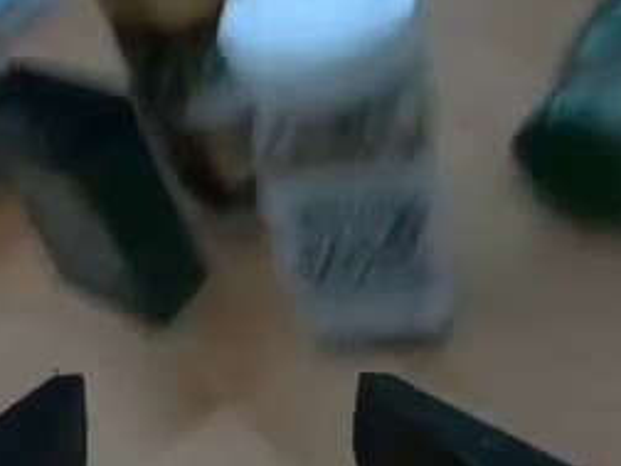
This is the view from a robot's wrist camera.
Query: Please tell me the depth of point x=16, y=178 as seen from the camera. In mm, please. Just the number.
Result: 242
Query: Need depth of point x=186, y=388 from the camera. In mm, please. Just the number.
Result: 251
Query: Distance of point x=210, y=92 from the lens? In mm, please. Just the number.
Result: 250
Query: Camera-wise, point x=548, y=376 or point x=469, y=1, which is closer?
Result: point x=548, y=376
